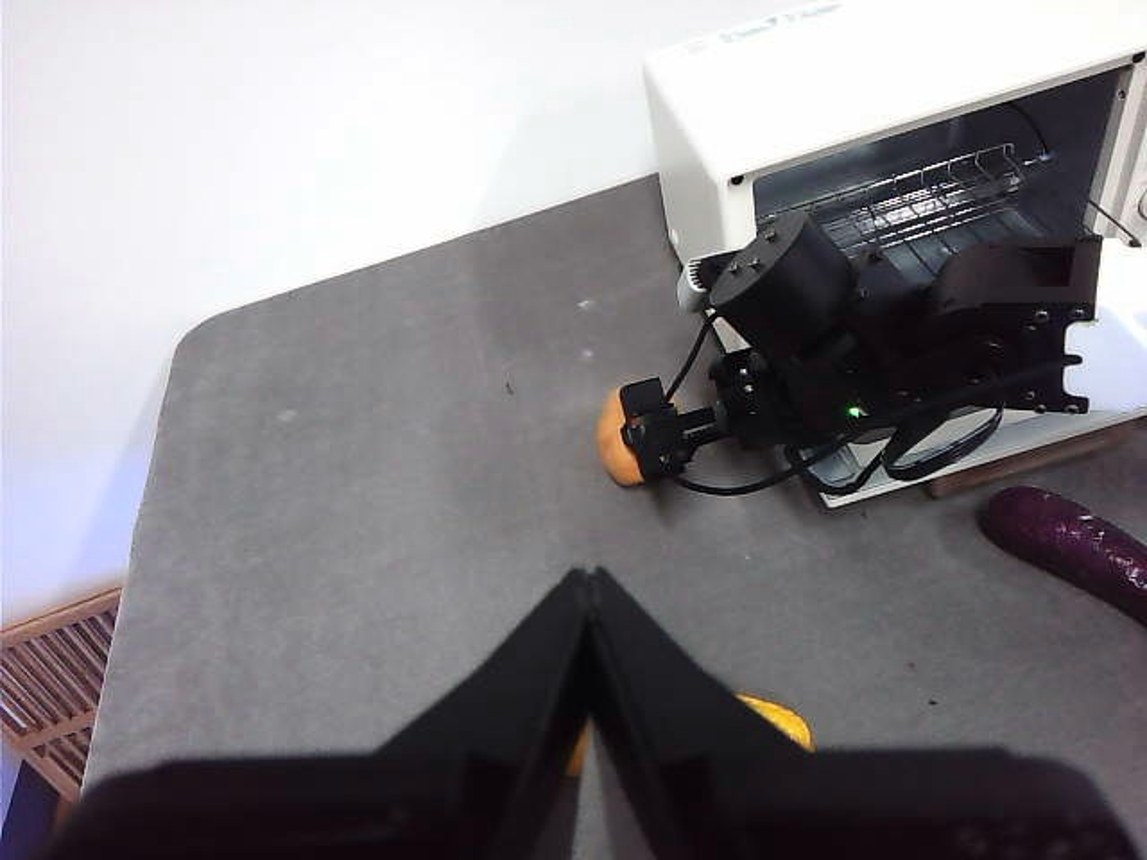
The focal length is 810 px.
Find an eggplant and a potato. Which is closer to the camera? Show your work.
Eggplant: at (1074, 549), depth ≈ 47.0 cm
Potato: at (615, 448), depth ≈ 58.6 cm
Comparison: 47.0 < 58.6
Closer to the camera: eggplant
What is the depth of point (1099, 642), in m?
0.463
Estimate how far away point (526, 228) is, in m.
0.891
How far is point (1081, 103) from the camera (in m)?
0.583
